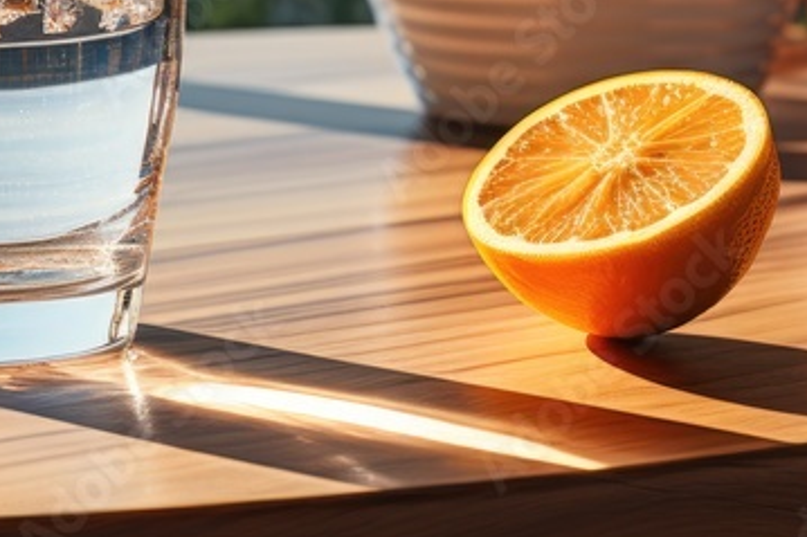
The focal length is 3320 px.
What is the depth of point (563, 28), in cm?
77.1
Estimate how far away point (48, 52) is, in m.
0.55
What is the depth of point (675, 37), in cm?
77.7
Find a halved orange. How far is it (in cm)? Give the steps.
Position in the image: (628, 201)
Endpoints: (482, 255), (774, 147)
Size in pixels = sqrt((774 - 482)**2 + (255 - 147)**2) = 311 px
Actual size ~ 5.6 cm
Distance = focal length * actual size / size in pixels = 3320 * 5.6 / 311 = 59.8 cm
